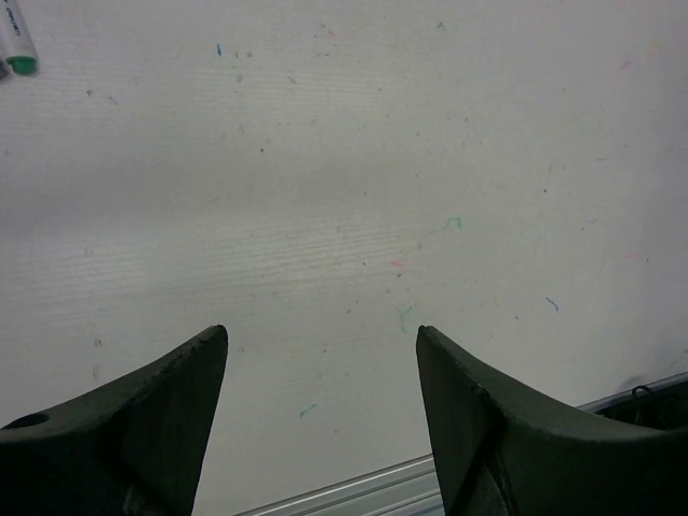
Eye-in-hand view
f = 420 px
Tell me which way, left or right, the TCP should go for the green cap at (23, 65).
Left
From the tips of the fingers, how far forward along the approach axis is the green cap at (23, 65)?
Around 14.4 cm
